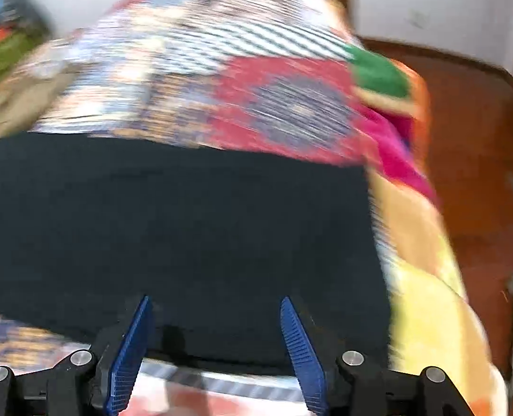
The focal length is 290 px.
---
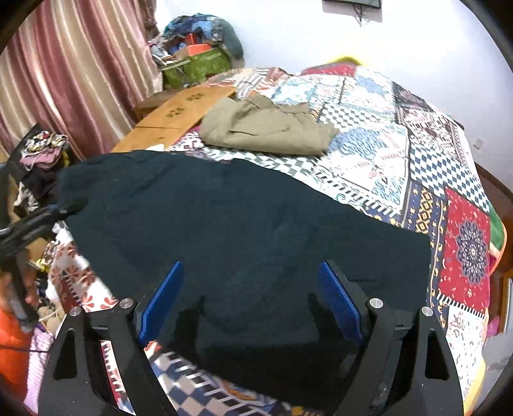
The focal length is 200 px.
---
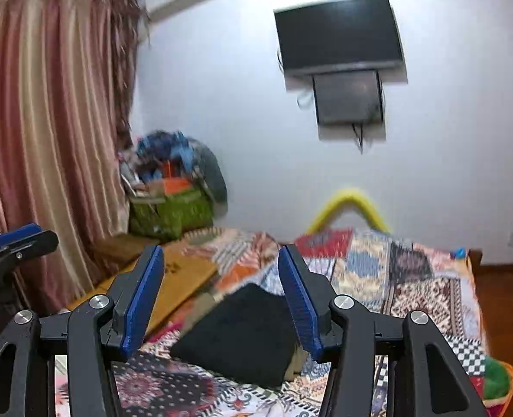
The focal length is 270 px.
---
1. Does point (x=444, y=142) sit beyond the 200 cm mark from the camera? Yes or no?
No
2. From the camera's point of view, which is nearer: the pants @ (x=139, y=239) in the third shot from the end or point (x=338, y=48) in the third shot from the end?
The pants @ (x=139, y=239) in the third shot from the end
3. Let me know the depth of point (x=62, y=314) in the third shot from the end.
14.6 cm
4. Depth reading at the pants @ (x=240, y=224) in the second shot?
17.9 cm
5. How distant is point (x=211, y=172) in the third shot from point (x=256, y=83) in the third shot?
67.0 cm
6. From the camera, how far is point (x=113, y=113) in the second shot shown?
110.3 cm
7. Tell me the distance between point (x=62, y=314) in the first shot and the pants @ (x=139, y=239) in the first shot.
7.5 cm
